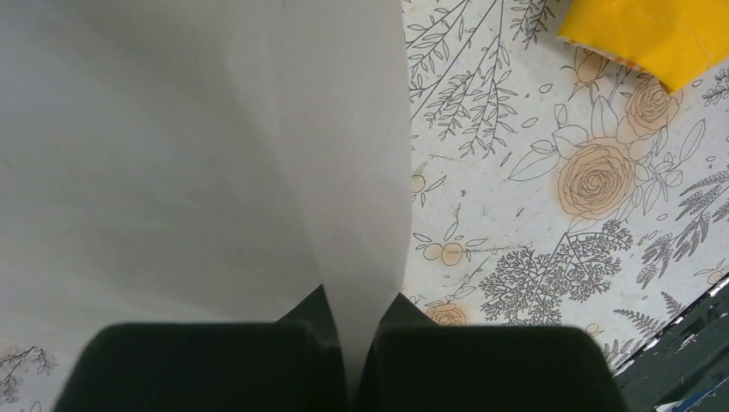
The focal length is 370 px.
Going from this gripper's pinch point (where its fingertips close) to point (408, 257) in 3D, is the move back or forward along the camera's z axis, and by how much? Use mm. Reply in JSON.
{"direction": "forward", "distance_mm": 33}

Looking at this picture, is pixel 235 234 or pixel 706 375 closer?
pixel 235 234

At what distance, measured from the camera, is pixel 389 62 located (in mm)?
153

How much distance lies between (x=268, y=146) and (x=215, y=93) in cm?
2.9

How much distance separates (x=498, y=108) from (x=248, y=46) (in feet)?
0.35

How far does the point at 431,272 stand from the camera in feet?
0.61

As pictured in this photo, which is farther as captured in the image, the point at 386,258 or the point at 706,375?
the point at 706,375

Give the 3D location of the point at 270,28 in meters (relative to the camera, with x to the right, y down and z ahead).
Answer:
(-0.037, -0.070, 0.142)

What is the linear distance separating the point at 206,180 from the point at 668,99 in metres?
0.21

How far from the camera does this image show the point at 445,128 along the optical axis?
16.2 cm

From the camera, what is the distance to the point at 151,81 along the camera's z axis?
142 millimetres

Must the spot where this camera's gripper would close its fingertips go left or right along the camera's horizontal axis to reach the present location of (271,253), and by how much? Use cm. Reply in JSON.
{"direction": "left", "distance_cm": 4.3}

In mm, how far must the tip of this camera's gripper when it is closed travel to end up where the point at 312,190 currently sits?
40

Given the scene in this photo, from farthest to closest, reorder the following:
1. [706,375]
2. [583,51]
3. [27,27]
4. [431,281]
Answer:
[706,375], [431,281], [583,51], [27,27]

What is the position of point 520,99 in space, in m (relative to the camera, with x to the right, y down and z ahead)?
(0.067, -0.048, 0.160)

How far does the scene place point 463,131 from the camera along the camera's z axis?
0.534 ft

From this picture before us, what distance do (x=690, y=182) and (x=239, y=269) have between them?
22.7 centimetres

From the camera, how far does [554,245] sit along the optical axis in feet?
0.62

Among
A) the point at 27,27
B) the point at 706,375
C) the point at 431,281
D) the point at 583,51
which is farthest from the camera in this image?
the point at 706,375

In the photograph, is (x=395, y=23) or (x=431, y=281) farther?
(x=431, y=281)

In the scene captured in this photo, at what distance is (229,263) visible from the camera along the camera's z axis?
0.566ft

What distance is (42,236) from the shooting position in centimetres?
15.7

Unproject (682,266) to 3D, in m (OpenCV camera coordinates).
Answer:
(0.174, 0.031, 0.201)

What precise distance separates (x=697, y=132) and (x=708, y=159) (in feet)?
0.06

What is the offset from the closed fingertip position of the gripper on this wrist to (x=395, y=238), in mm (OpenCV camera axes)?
(16, -5, 29)

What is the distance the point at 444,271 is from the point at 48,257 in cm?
18.1

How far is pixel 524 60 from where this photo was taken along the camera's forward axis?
155 millimetres
